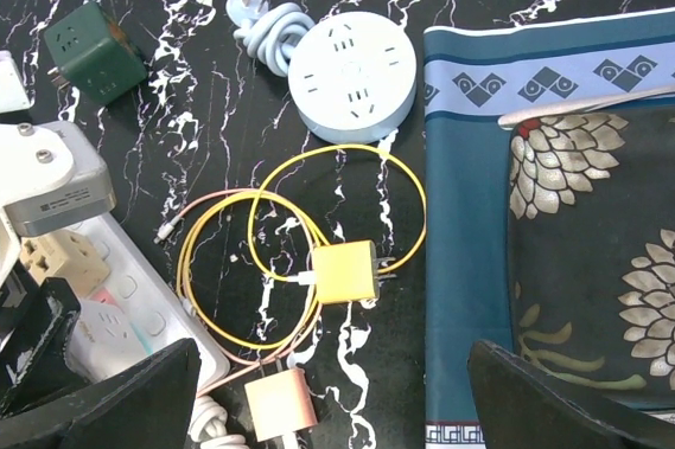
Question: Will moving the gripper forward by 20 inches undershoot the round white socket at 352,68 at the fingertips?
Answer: Nope

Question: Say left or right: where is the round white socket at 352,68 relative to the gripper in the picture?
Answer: Right

